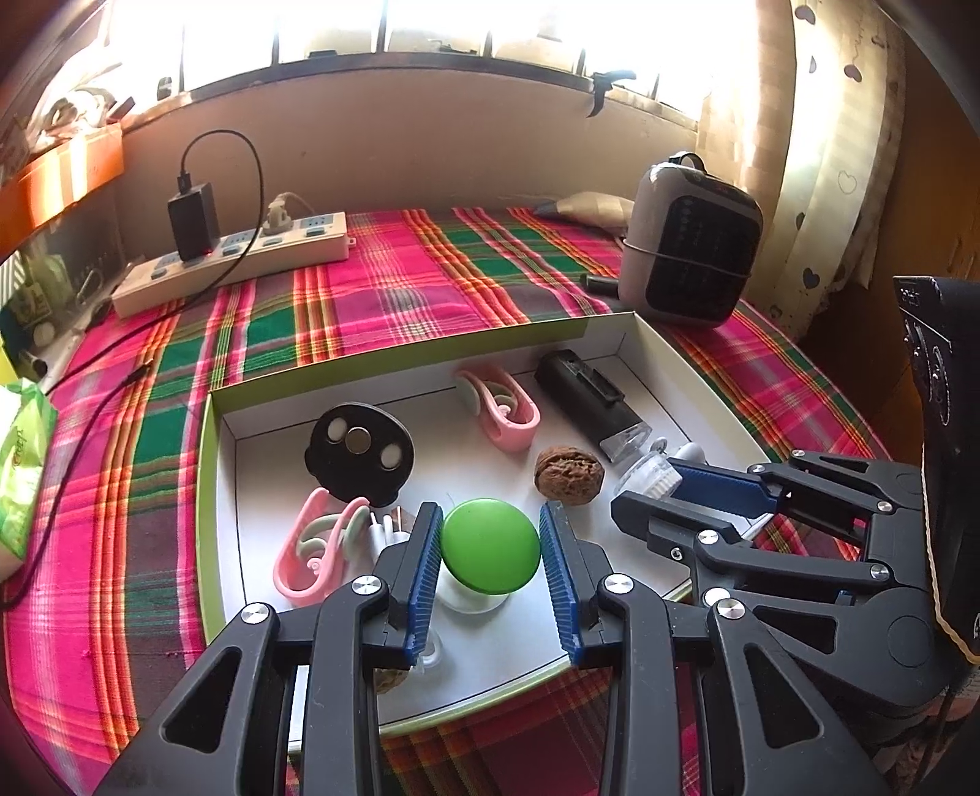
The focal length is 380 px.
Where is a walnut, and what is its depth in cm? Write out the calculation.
Location: (570, 475)
Opposite edges: (535, 465), (602, 487)
Apparent size = √((602 − 535)² + (487 − 465)²) = 71 px
Real size ≈ 3.0 cm
Depth = focal length × real size ÷ apparent size = 380 × 3.0 ÷ 71 = 16.1 cm
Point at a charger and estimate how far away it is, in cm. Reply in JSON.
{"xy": [193, 223], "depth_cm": 22.6}
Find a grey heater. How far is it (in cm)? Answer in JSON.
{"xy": [689, 242], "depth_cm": 23.0}
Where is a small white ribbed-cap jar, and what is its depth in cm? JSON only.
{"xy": [650, 475], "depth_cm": 14.4}
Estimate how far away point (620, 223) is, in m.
0.411
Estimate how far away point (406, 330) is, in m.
0.236
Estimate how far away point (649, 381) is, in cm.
22.0
